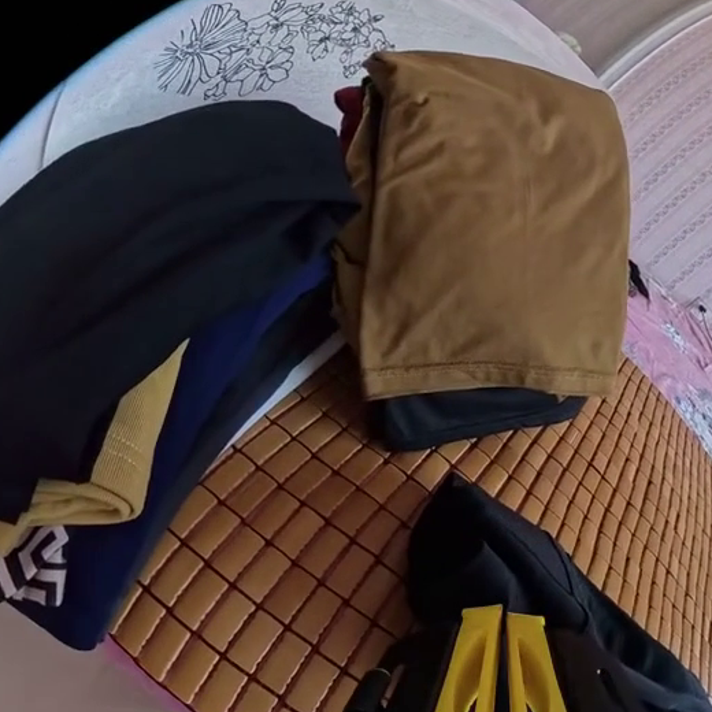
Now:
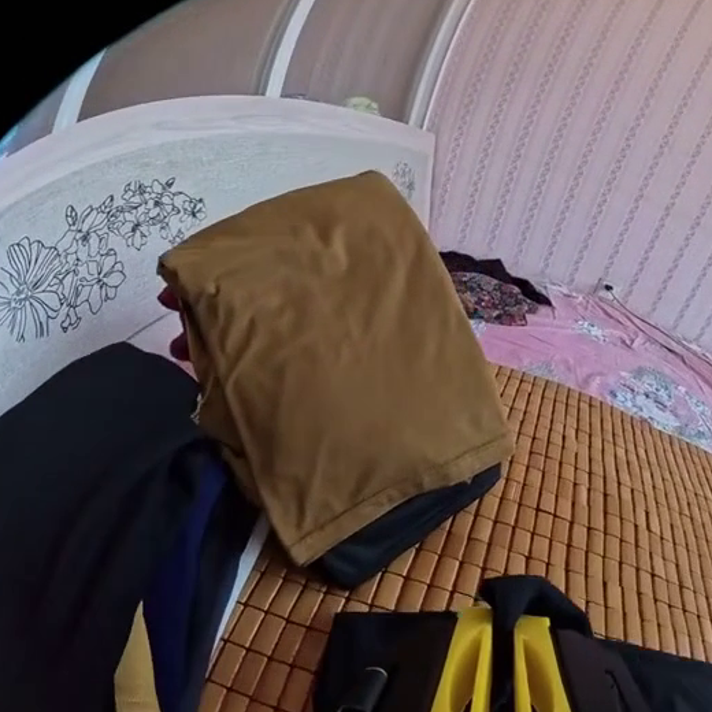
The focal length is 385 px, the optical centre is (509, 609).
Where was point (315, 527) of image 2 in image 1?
[401, 365]
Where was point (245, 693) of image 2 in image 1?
[238, 513]
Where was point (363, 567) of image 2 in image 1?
[419, 434]
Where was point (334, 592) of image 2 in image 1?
[375, 448]
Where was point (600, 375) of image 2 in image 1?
[672, 378]
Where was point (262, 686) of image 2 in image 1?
[260, 512]
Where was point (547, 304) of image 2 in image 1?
[644, 295]
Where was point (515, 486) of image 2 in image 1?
[576, 434]
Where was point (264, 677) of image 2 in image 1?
[267, 503]
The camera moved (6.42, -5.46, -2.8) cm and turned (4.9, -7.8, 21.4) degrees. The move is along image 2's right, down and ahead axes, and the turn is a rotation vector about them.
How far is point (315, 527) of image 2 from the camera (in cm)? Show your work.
Same point in image 1: (401, 365)
Lens distortion: too large to triangulate
Depth by eye ≈ 30.2 cm
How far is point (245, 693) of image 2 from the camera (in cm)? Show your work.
Same point in image 1: (238, 513)
Lens distortion: too large to triangulate
Depth by eye ≈ 30.1 cm
